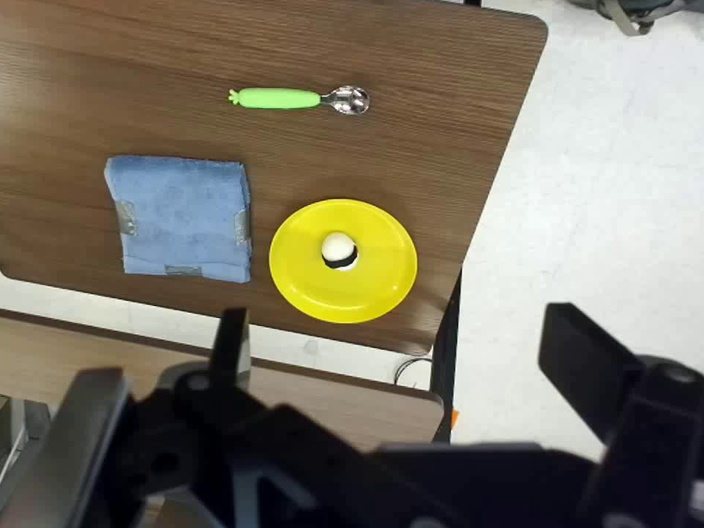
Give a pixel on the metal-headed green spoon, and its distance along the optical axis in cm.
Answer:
(295, 99), 57.0 cm

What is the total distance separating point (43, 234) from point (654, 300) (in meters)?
1.514

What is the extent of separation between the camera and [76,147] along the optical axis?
0.623 metres

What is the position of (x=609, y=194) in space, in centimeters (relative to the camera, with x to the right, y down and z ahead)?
(62.8, -17.1, 139.2)

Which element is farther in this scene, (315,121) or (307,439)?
(315,121)

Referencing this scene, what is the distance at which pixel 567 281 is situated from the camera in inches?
60.54

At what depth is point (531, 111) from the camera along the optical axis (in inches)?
50.90

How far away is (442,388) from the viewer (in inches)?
28.40

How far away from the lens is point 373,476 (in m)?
0.082

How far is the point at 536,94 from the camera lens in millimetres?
1272

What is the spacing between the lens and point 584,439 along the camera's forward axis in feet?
6.173

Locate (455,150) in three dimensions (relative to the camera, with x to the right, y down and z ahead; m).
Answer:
(0.111, -0.123, 0.602)

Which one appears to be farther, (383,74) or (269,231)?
(269,231)

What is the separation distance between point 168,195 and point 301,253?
0.174 meters

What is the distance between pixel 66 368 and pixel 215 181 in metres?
0.310

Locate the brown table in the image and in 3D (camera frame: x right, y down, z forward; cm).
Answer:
(127, 94), at (-25.0, -18.9, 58.5)

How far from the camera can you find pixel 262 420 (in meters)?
0.096

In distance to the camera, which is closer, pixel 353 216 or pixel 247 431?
pixel 247 431

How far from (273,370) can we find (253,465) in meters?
0.565
